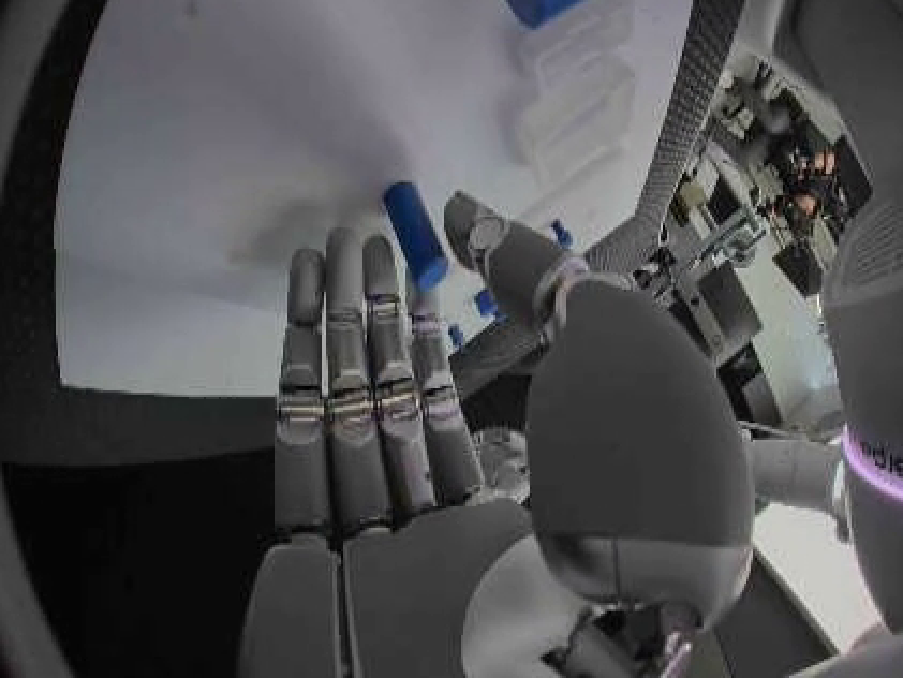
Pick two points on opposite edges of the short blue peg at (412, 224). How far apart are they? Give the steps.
Real span ≈ 4.3 cm
Endpoints: (397, 182), (435, 285)
Span in the image = √((435 - 397)² + (285 - 182)²) = 110 px
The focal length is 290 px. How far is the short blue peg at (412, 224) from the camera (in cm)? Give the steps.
Distance from the camera = focal length · real span / span in the image = 290 · 4.3 / 110 = 11.3 cm
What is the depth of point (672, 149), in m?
0.252
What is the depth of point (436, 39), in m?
0.083
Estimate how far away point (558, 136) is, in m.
0.153
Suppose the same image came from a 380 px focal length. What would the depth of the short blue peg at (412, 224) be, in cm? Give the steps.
Distance from the camera = focal length · real span / span in the image = 380 · 4.3 / 110 = 14.9 cm
